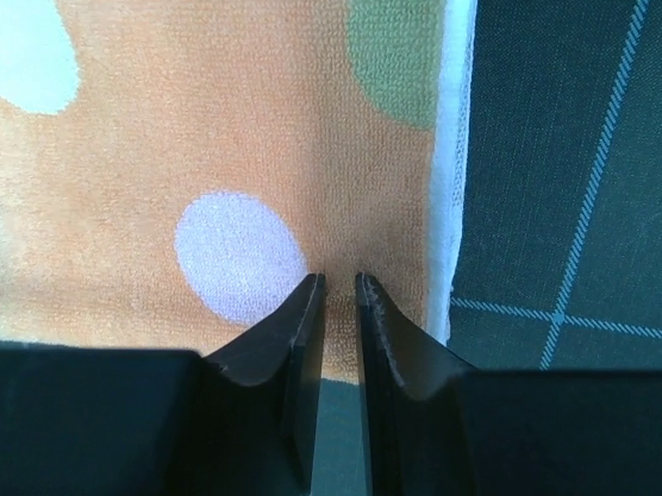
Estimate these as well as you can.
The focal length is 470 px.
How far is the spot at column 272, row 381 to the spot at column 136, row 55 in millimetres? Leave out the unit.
120
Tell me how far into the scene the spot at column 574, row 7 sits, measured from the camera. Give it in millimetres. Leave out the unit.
120
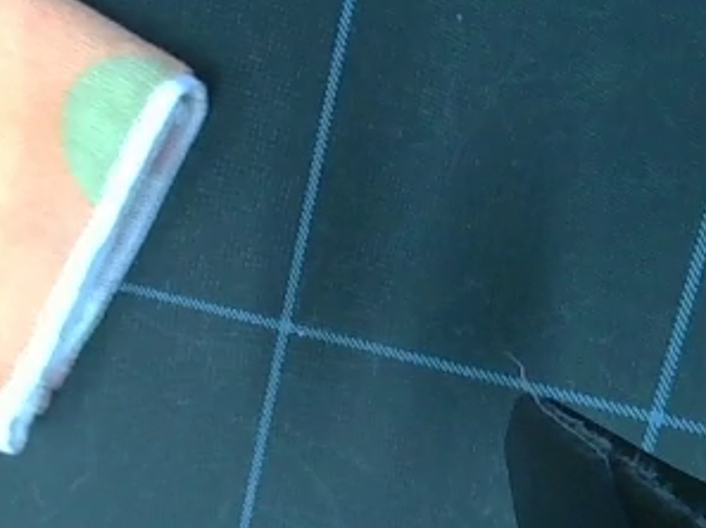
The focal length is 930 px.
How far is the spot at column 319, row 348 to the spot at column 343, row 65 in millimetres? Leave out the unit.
81
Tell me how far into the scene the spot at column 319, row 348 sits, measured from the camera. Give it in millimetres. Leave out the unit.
271
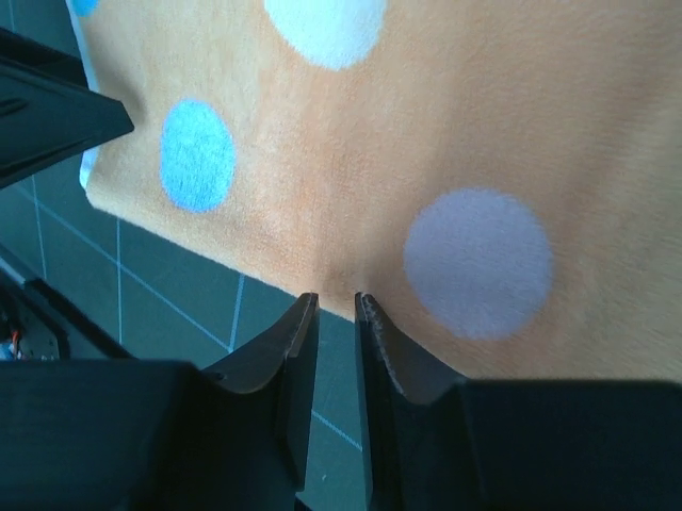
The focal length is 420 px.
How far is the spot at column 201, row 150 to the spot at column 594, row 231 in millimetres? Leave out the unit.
143
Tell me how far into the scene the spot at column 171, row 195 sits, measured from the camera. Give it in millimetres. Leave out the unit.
189
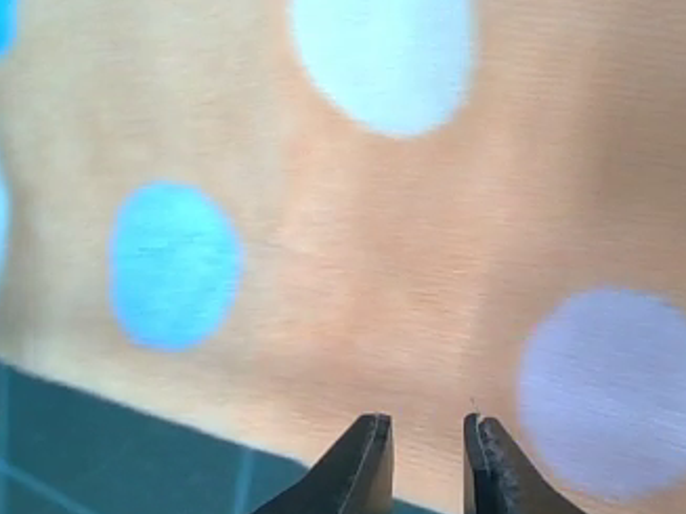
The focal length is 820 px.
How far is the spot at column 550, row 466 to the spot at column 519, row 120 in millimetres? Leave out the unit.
74
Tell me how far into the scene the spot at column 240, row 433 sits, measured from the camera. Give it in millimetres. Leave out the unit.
211
